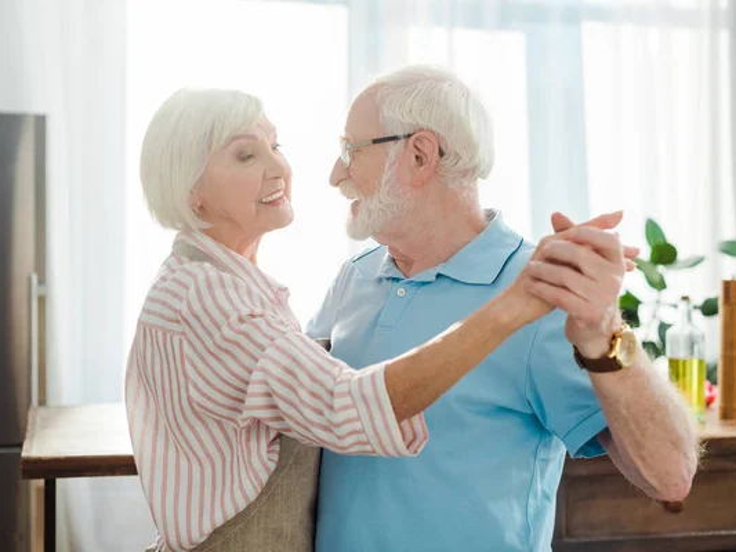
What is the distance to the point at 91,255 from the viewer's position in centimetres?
396

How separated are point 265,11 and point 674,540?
108 inches

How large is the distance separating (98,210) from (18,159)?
672 millimetres

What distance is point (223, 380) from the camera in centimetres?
124

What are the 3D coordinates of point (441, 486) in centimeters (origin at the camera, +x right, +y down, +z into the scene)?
(11, 31, 148)

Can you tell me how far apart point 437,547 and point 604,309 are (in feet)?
1.51

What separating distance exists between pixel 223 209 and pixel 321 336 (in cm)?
44

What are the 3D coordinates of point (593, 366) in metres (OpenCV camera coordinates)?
(0.30, 0.12, 1.33)

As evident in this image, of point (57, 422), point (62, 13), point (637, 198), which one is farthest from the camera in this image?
point (637, 198)

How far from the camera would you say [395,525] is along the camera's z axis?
1480mm

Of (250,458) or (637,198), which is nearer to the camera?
(250,458)

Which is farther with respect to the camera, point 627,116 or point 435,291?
point 627,116

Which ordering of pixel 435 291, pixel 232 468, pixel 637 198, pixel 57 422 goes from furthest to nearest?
pixel 637 198, pixel 57 422, pixel 435 291, pixel 232 468

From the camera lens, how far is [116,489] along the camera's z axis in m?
3.95

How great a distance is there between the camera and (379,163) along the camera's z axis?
176cm

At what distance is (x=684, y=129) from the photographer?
4659 mm

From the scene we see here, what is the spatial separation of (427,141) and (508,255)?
26 centimetres

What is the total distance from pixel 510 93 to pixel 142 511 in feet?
7.77

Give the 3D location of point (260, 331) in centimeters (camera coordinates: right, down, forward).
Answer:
(-13, 7, 124)

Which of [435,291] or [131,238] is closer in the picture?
[435,291]

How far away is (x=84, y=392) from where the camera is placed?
13.1ft

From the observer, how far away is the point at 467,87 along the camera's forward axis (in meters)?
1.75

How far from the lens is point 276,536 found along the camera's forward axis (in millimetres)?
1413
